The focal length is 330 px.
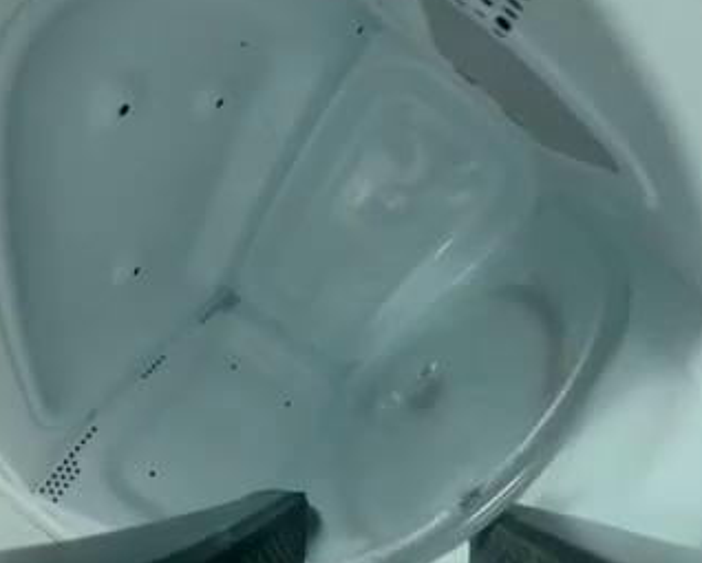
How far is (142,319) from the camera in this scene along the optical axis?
0.22m

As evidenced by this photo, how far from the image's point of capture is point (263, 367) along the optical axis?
324mm

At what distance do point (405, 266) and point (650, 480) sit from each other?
0.781 feet

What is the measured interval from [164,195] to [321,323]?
0.20m

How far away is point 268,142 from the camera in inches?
8.70

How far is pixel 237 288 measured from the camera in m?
0.34

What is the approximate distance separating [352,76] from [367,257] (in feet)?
0.47

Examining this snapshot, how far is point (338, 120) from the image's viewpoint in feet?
0.79

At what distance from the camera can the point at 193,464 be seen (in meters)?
0.22

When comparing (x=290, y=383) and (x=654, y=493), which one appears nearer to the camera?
(x=654, y=493)

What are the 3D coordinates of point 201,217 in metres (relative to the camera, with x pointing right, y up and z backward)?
(-0.104, 0.046, -0.227)

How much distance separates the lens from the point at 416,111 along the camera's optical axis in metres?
0.23

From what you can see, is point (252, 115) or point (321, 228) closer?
point (252, 115)

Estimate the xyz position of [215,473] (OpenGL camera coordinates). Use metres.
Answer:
(-0.110, -0.146, -0.226)

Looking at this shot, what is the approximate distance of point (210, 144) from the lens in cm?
18.2

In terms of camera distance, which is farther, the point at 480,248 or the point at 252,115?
the point at 480,248

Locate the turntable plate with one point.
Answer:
[427, 372]

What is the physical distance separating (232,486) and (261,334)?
15.5 centimetres
